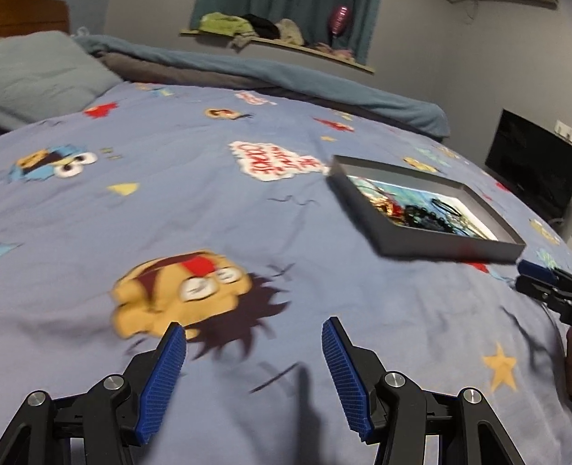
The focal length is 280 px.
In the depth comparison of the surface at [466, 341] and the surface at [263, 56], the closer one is the surface at [466, 341].
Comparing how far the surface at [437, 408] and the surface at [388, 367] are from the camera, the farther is the surface at [388, 367].
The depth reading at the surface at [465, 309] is 223 mm.
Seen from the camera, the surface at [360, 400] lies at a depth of 68 mm.
